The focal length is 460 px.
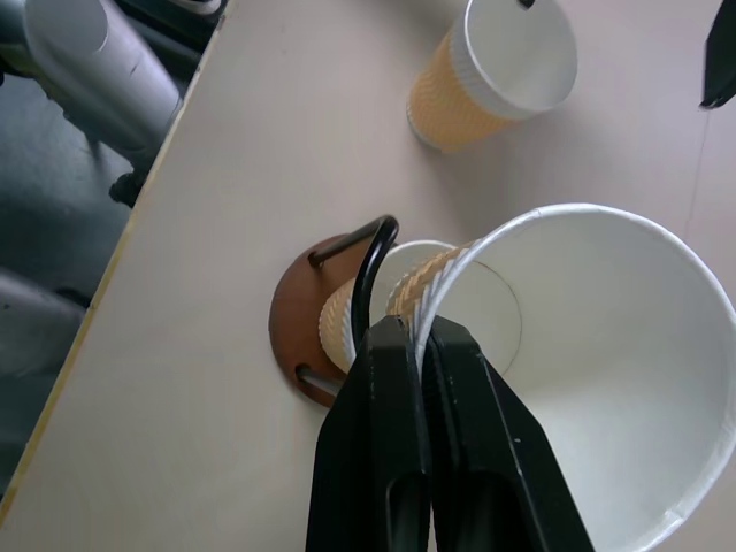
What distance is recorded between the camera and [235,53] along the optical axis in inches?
10.20

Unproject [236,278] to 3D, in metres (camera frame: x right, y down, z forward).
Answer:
(-0.068, 0.001, 0.243)

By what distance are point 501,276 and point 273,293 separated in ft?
0.470

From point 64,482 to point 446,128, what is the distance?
0.273m

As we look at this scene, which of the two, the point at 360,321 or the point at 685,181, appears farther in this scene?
the point at 685,181

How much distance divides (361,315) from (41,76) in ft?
1.134

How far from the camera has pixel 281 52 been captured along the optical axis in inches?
10.59

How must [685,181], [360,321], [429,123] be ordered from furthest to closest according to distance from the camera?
[685,181] → [429,123] → [360,321]

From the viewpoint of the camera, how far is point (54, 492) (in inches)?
8.16

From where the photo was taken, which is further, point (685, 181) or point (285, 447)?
point (685, 181)

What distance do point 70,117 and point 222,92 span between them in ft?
0.761

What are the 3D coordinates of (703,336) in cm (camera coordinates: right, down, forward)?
(6.6, 1.2, 8.7)

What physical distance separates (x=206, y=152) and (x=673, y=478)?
24.2 cm

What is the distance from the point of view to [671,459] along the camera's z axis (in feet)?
0.303

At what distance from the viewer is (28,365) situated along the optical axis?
1.221 feet

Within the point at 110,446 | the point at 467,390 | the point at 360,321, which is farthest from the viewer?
the point at 110,446

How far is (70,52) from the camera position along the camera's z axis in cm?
32.4

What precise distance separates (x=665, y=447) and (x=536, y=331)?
5.2cm

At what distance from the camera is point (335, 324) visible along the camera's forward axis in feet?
0.756

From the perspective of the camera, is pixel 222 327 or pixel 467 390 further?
pixel 222 327

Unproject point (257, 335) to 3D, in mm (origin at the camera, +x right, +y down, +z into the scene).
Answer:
(-57, 32, 246)

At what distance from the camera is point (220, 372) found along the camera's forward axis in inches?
9.35

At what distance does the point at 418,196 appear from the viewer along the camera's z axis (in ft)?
0.952
